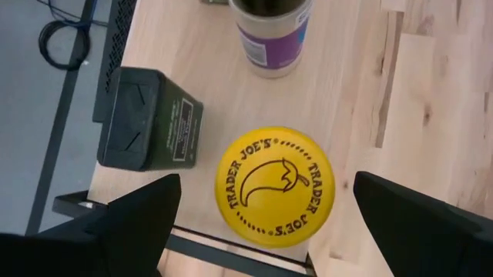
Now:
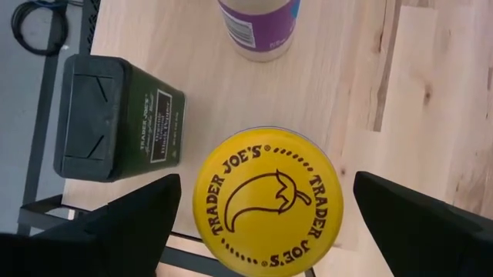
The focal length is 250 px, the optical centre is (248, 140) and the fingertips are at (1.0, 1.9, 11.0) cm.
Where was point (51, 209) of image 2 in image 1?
[81, 201]
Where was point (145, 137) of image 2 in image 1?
[170, 137]
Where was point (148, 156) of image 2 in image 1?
[171, 154]
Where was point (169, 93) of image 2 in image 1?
[191, 102]
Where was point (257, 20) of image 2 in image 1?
[270, 43]
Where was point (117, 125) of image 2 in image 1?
[151, 124]
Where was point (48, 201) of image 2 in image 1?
[77, 195]
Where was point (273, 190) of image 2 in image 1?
[279, 173]
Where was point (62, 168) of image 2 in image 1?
[104, 158]
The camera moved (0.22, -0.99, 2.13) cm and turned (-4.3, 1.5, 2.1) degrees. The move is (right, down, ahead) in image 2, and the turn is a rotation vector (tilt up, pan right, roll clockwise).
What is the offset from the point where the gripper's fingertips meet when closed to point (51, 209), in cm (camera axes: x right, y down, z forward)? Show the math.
Match in image 1: (81, 201)
Lens distortion: small
With the camera's turn undone = (81, 201) rotated by (4.3, -1.5, -2.1) degrees = (76, 189)
Parallax in x = 76 - 51 = 25 px
Pixels from centre = 76 - 248 = -172 px
Depth = (focal length * move right - pixels from centre * move ahead) / parallax = (250 * 0.22 - (-172) * 2.13) / 25 = (55 - (-366.36)) / 25 = 421.36 / 25 = 16.9 cm
Right of the camera ≈ -13.6 cm
Down from the camera ≈ 4.7 cm
Offset = (right, down, depth) - fingertips = (-13.6, 4.7, 16.9) - (1.0, 1.9, 11.0) = (-14.6, 2.8, 5.9) cm
Is that point where the fingertips would close? no
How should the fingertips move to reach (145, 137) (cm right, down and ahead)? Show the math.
Match in image 1: (170, 137)
Lens distortion: small
With the camera's turn undone = (170, 137) rotated by (4.3, -1.5, -2.1) degrees = (162, 121)
Parallax in x = 162 - 145 = 17 px
Pixels from centre = 162 - 248 = -86 px
Depth = (focal length * move right - pixels from centre * move ahead) / parallax = (250 * 0.22 - (-86) * 2.13) / 17 = (55 - (-183.18)) / 17 = 238.18 / 17 = 14.0 cm
Right of the camera = (x - centre x) * depth / focal length = (145 - 248) * 14.0 / 250 = -5.8 cm
Down from the camera = (y - centre y) * depth / focal length = (137 - 140) * 14.0 / 250 = -0.2 cm
Offset = (right, down, depth) - fingertips = (-5.8, -0.2, 14.0) - (1.0, 1.9, 11.0) = (-6.8, -2.1, 3.0) cm
Is that point where the fingertips would close? no
